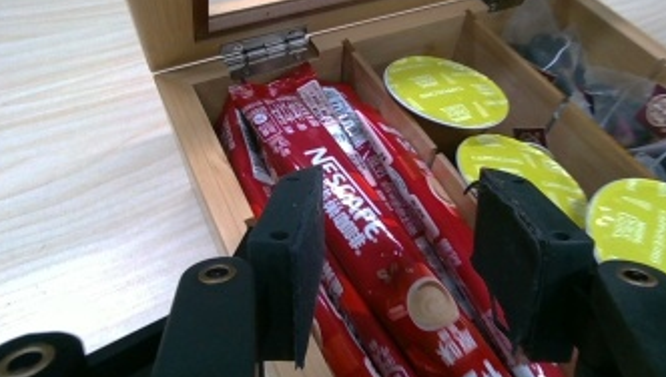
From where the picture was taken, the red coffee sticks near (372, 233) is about 0.128 m away.
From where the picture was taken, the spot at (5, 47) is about 0.293 m away.
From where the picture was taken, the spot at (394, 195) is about 0.147 m away.
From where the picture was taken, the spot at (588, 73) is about 0.222 m away.
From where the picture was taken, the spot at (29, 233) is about 0.215 m away.
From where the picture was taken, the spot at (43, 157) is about 0.242 m away.
